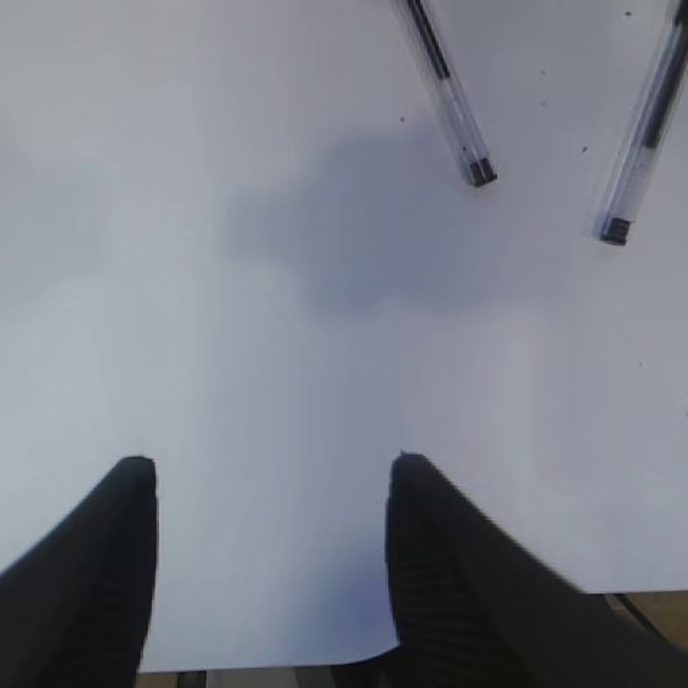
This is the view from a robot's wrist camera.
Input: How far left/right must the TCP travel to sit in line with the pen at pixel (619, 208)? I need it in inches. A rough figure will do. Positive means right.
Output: 5
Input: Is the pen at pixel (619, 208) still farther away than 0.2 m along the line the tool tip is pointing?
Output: no
